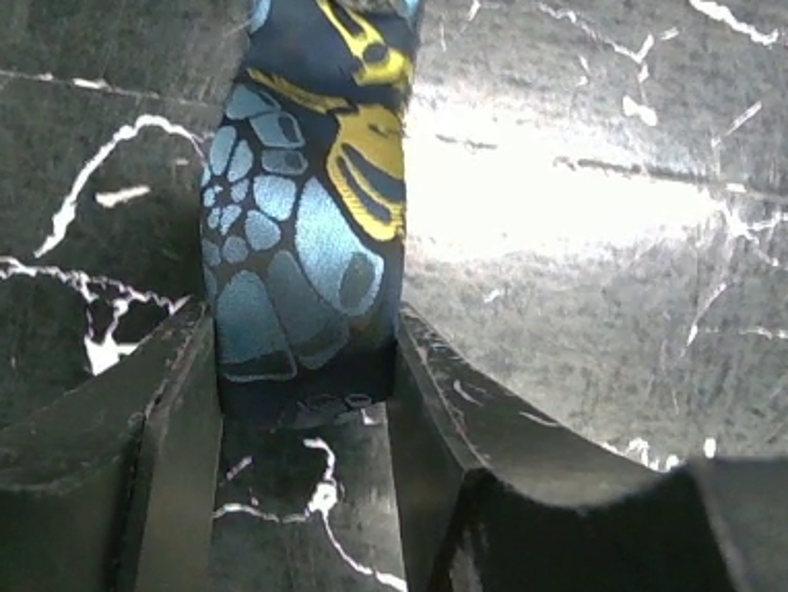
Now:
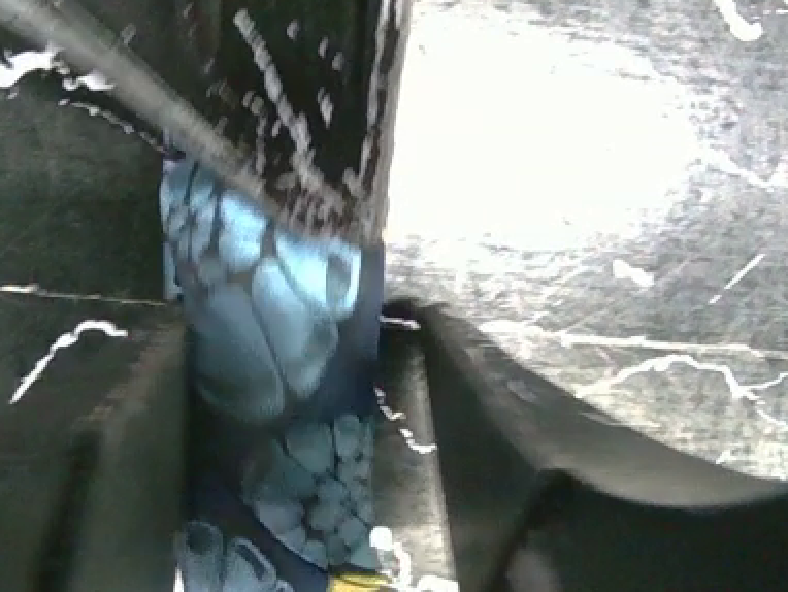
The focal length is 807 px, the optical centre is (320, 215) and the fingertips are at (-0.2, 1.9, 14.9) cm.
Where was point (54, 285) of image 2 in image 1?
[121, 83]
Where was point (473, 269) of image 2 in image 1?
[493, 98]
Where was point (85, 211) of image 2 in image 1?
[153, 20]
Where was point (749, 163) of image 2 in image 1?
[751, 21]
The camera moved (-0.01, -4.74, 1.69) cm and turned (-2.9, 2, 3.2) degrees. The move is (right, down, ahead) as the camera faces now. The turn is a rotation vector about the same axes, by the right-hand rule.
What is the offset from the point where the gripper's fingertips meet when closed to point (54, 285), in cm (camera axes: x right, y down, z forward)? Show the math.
Same point in image 1: (121, 83)
Lens distortion: small
Corrected for the turn = (121, 83) rotated by (2.9, -2, -3.2) degrees = (80, 52)
Disparity in y = 52 - 285 = -233 px
Pixels from centre = 52 - 215 = -163 px
Depth = (focal length * move down - pixels from centre * move ahead) / disparity = (807 * (-4.74) - (-163) * 1.69) / (-233) = (-3825.18 - (-275.47)) / (-233) = -3549.71 / (-233) = 15.2 cm
Right of the camera = (x - centre x) * depth / focal length = (54 - 320) * 15.2 / 807 = -5.0 cm
Down from the camera = (y - centre y) * depth / focal length = (285 - 215) * 15.2 / 807 = 1.3 cm
From the fingertips = (right, down, depth) - fingertips = (-5.0, 1.3, 15.2) - (-0.2, 1.9, 14.9) = (-4.8, -0.6, 0.3) cm
Between the fingers? maybe
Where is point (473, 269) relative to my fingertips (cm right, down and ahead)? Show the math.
Same point in image 1: (493, 98)
Lens distortion: small
Corrected for the turn = (493, 98) rotated by (2.9, -2, -3.2) degrees = (457, 48)
Disparity in y = 48 - 269 = -221 px
Pixels from centre = 48 - 215 = -167 px
Depth = (focal length * move down - pixels from centre * move ahead) / disparity = (807 * (-4.74) - (-167) * 1.69) / (-221) = (-3825.18 - (-282.23)) / (-221) = -3542.95 / (-221) = 16.0 cm
Right of the camera = (x - centre x) * depth / focal length = (473 - 320) * 16.0 / 807 = 3.0 cm
Down from the camera = (y - centre y) * depth / focal length = (269 - 215) * 16.0 / 807 = 1.1 cm
From the fingertips = (right, down, depth) - fingertips = (3.0, 1.1, 16.0) - (-0.2, 1.9, 14.9) = (3.2, -0.8, 1.1) cm
Between the fingers? maybe
